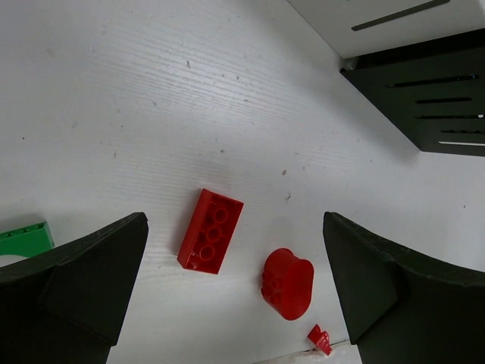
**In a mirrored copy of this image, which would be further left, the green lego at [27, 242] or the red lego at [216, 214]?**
the red lego

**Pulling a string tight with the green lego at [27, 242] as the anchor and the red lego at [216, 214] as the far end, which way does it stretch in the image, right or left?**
right

